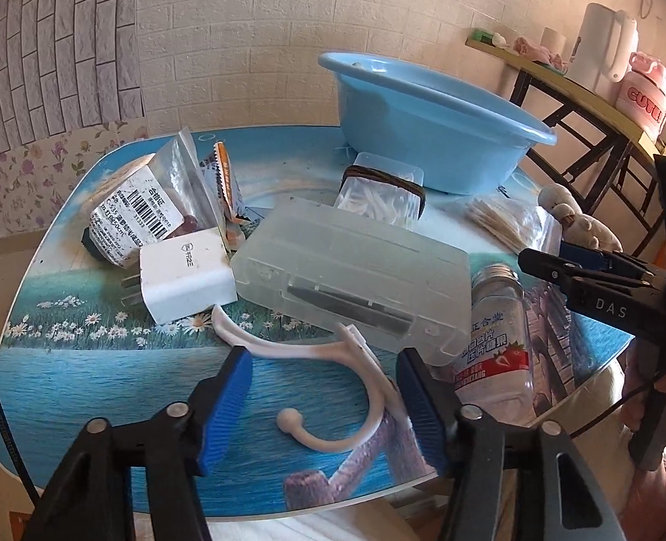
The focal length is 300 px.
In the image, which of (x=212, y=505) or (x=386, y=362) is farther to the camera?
(x=386, y=362)

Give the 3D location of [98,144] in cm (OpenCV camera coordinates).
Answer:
(-69.1, -38.1, 60.4)

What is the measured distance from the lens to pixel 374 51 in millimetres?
607

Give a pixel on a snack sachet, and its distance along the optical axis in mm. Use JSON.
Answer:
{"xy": [225, 185], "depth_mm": 162}

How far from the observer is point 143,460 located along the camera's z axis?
55 millimetres

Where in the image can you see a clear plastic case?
(355,267)

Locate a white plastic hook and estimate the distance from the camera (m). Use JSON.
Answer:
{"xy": [373, 387], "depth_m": 0.119}

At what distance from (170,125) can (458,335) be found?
2.768 ft

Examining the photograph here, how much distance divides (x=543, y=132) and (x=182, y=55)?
763 millimetres

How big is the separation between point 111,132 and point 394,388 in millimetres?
929

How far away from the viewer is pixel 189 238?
0.134 m

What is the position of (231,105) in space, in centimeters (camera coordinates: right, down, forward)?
(-26.4, -43.8, 65.5)

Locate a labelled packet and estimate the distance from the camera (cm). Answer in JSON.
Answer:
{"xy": [134, 219], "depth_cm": 12.9}

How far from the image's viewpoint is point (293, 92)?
667 mm

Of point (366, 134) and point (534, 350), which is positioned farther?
point (366, 134)

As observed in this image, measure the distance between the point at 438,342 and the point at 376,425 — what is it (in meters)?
0.044

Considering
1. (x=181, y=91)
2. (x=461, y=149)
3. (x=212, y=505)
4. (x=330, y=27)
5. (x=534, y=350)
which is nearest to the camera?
(x=212, y=505)

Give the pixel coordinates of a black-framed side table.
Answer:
(575,96)

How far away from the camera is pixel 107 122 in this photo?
0.569 m

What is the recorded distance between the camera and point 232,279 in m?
0.127

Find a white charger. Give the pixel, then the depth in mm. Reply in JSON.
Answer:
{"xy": [184, 276], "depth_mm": 118}

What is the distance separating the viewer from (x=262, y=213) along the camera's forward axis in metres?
0.195

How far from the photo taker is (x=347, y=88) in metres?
0.215
